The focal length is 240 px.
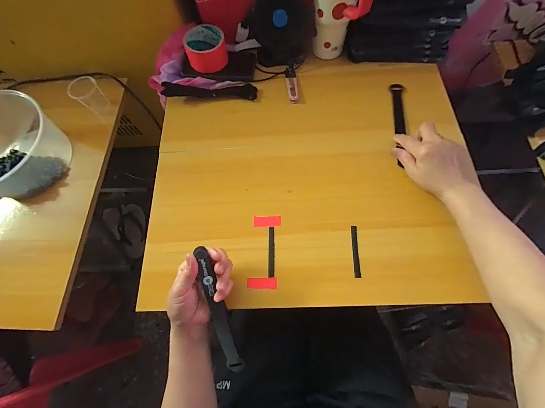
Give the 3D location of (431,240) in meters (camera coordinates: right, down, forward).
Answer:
(0.251, 0.058, 0.379)

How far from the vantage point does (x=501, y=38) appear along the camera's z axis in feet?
1.910

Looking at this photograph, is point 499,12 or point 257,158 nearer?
point 257,158

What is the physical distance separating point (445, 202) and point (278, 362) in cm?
42.7

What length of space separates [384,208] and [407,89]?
0.278 metres

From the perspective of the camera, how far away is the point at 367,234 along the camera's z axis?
0.405 metres

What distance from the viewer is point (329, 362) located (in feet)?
1.564

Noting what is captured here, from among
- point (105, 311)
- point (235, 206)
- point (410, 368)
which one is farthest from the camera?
point (105, 311)

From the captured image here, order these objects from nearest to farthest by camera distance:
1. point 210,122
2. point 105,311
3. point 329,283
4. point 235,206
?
point 329,283 < point 235,206 < point 210,122 < point 105,311

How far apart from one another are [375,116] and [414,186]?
6.29 inches

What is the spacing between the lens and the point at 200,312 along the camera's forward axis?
0.351 metres

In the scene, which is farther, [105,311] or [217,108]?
[105,311]

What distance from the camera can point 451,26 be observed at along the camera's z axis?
1.588 ft

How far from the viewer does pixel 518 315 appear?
0.950 feet

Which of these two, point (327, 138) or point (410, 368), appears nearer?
point (327, 138)

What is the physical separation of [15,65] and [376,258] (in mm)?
1098

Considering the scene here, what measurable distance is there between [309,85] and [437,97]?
0.263 metres

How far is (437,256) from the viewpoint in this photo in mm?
370

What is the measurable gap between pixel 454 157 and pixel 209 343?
0.483 m

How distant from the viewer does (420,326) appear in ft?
2.613

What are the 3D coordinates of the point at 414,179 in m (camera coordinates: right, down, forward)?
(0.245, -0.042, 0.414)

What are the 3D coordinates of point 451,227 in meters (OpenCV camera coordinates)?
(0.276, 0.036, 0.371)

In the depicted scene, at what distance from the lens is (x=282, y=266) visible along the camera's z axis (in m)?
0.400
